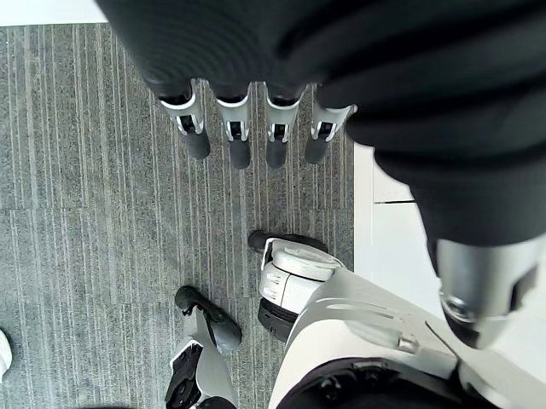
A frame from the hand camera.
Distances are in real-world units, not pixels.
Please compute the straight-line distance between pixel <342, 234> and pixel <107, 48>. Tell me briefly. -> approx 27 inches
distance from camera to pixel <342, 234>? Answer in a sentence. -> The depth is 26 inches.
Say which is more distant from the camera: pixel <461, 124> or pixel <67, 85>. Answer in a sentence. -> That's pixel <67, 85>.
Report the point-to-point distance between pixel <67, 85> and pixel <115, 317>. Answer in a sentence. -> I get 21 inches.
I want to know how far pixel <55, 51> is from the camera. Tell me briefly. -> Approximately 23 inches.
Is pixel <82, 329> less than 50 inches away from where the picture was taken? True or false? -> true
